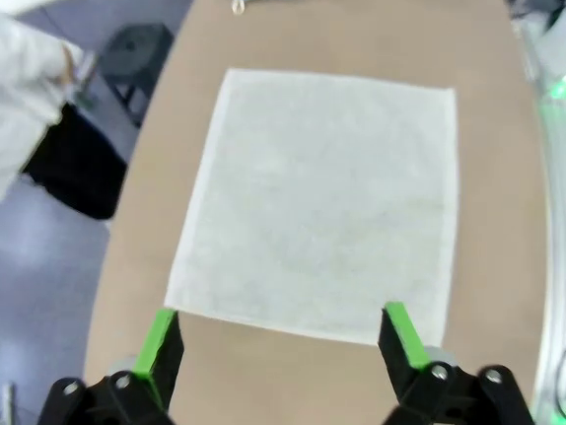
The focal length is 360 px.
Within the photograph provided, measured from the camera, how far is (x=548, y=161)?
1.789ft

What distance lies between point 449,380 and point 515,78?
0.550m

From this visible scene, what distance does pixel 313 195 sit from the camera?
0.443 meters

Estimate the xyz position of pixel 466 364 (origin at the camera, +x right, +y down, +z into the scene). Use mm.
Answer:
(217, 178, 357)

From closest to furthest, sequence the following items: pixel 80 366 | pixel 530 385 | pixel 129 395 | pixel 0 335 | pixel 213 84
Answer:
pixel 129 395 < pixel 530 385 < pixel 213 84 < pixel 80 366 < pixel 0 335

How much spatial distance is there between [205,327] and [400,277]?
0.794 feet

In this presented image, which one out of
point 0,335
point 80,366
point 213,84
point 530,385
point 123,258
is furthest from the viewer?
point 0,335

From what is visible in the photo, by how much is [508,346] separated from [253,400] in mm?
316

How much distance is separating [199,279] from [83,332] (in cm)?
129.5

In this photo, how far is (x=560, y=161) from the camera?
0.540m

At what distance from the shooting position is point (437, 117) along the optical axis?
0.451 m

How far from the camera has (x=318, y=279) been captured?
0.413 metres

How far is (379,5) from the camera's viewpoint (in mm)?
526

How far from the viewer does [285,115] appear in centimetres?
48.2

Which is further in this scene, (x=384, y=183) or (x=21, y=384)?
(x=21, y=384)

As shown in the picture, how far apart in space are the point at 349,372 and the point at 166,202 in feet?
1.053

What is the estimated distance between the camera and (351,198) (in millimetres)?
435

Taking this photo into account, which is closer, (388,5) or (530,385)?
(530,385)

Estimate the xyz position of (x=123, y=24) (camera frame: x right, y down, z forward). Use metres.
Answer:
(-1.006, -1.196, 1.893)

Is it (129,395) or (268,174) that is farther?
(268,174)

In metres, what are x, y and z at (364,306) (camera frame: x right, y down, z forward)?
(0.094, 0.108, 0.397)

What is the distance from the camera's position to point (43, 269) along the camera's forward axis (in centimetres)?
147.8

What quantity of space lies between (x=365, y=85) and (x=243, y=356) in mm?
397
